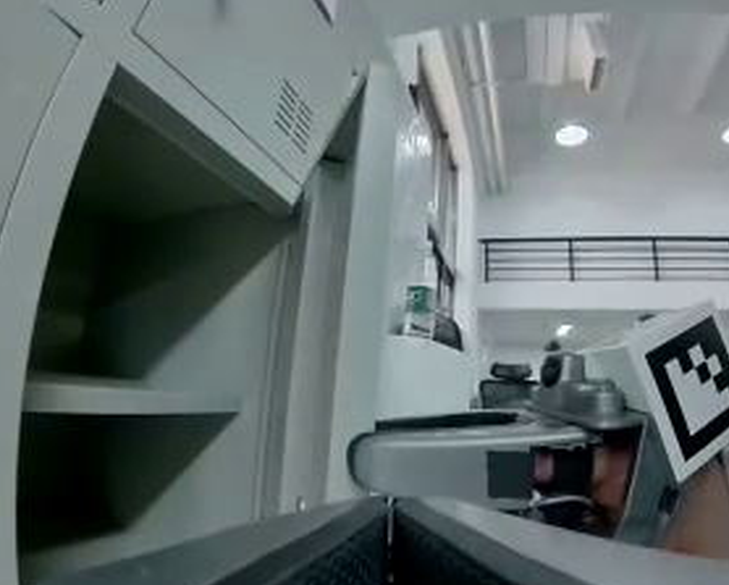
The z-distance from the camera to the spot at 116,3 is 210 mm.
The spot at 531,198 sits 6426 mm from the camera.
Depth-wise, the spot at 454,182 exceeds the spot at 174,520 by 5989 mm.
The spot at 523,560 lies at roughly 64 mm from the camera.
